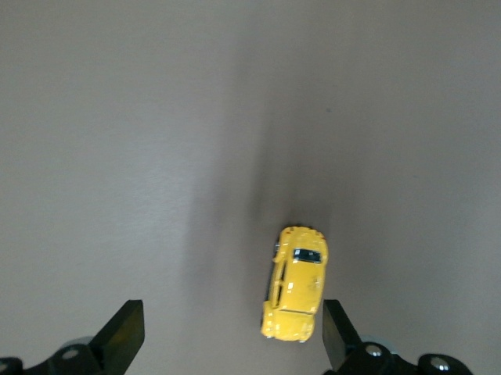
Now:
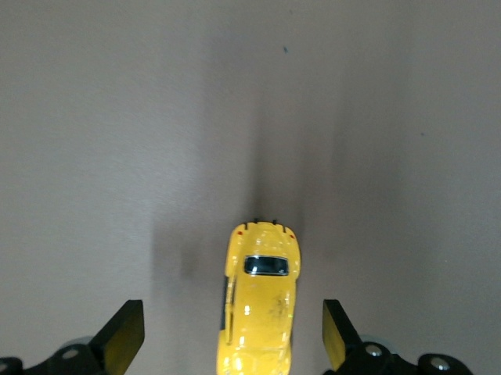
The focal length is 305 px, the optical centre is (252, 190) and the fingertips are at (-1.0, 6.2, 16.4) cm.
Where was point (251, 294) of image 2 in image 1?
[295, 274]
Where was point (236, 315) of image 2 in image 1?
[284, 287]
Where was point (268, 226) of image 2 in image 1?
[306, 229]
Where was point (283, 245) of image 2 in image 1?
[317, 243]
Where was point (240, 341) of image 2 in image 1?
[284, 306]
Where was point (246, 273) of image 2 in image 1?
[292, 259]
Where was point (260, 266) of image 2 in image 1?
[301, 255]
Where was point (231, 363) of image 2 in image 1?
[274, 323]
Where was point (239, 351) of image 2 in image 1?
[282, 314]
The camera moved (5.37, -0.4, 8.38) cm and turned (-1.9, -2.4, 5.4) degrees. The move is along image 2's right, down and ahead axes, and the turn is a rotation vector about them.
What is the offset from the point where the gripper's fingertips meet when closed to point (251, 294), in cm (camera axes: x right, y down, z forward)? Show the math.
Match in image 1: (295, 274)
Lens distortion: small
Without the rotation = (295, 274) rotated by (1.9, 2.4, -5.4) degrees = (315, 259)
Disparity in x = 315 − 251 = 64 px
Pixels from centre = 315 − 252 = 63 px
Depth = (focal length × move right − pixels from centre × move ahead) ÷ disparity = (305 × 5.37 − 63 × 8.38) ÷ 64 = (1637.85 − 527.94) ÷ 64 = 1109.91 ÷ 64 = 17.3 cm
Right of the camera = (x − centre x) × depth ÷ focal length = (251 − 252) × 17.3 ÷ 305 = -0.1 cm
Down from the camera = (y − centre y) × depth ÷ focal length = (294 − 190) × 17.3 ÷ 305 = 5.9 cm
From the fingertips = (right, down, depth) − fingertips = (-0.1, 5.9, 17.3) − (-1.0, 6.2, 16.4) = (0.9, -0.3, 0.9) cm
Would the fingertips close on that exact spot? maybe
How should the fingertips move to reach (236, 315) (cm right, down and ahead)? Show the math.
Match in image 1: (284, 287)
Lens distortion: small
Without the rotation = (284, 287) rotated by (1.9, 2.4, -5.4) degrees = (305, 273)
Disparity in x = 305 − 236 = 69 px
Pixels from centre = 305 − 252 = 53 px
Depth = (focal length × move right − pixels from centre × move ahead) ÷ disparity = (305 × 5.37 − 53 × 8.38) ÷ 69 = (1637.85 − 444.14) ÷ 69 = 1193.71 ÷ 69 = 17.3 cm
Right of the camera = (x − centre x) × depth ÷ focal length = (236 − 252) × 17.3 ÷ 305 = -0.9 cm
Down from the camera = (y − centre y) × depth ÷ focal length = (315 − 190) × 17.3 ÷ 305 = 7.1 cm
From the fingertips = (right, down, depth) − fingertips = (-0.9, 7.1, 17.3) − (-1.0, 6.2, 16.4) = (0.1, 0.9, 0.9) cm
Would the fingertips close on that exact spot? maybe
